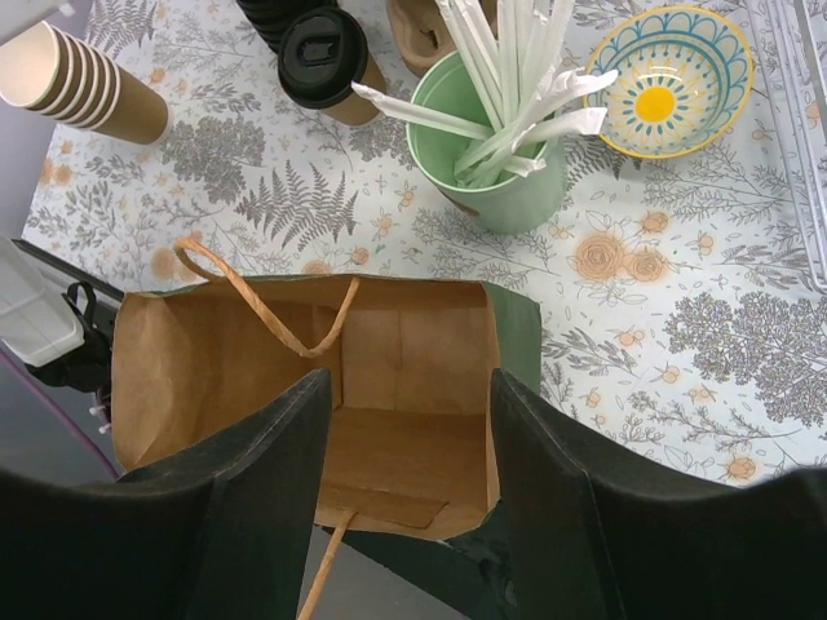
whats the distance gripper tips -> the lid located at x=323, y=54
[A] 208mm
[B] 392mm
B
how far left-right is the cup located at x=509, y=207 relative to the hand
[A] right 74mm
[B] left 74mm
A
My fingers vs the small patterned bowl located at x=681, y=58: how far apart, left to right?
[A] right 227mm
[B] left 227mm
A
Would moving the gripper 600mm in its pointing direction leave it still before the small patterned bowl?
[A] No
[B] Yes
A
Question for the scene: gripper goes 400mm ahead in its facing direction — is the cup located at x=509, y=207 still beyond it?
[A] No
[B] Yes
A
